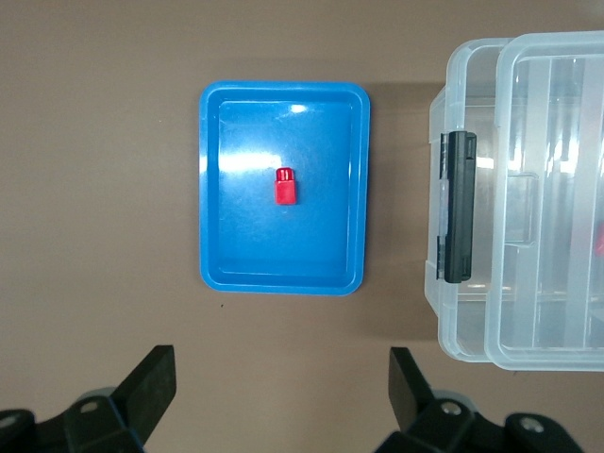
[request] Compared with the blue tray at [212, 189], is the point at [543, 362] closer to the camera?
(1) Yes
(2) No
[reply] 1
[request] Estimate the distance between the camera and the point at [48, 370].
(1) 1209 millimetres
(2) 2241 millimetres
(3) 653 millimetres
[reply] 3
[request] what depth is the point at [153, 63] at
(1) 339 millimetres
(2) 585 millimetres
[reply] 2
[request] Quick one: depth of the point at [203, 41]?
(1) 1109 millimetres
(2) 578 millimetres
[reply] 2
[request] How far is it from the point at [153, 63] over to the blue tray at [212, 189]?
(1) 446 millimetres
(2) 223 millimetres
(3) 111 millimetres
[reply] 2
